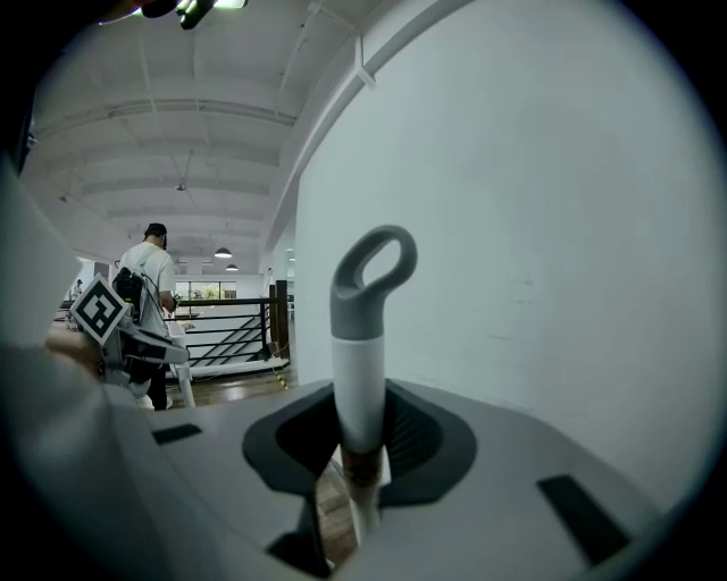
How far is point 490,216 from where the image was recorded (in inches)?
9.53

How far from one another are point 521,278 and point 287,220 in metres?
2.614

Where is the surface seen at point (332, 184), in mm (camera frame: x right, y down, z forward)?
(-161, -523, 747)

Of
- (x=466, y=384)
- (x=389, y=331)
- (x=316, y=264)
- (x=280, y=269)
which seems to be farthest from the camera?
(x=280, y=269)

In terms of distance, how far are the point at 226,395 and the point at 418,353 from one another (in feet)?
6.894

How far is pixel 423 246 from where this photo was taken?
361 mm

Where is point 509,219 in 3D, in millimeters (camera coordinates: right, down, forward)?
(232, -117, 217)

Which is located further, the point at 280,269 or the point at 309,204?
the point at 280,269

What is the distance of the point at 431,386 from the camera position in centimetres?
33.5

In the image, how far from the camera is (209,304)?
168.6 centimetres

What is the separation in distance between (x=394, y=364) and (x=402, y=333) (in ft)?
0.307

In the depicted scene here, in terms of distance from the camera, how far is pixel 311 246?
3.118 feet

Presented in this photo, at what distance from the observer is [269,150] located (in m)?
2.274

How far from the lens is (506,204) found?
0.218m

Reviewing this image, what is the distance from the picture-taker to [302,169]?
1205 millimetres

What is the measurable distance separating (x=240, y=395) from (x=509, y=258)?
7.420ft

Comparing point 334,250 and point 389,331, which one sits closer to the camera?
point 389,331

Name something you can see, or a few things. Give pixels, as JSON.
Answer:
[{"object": "white broom handle", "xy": [361, 379]}]
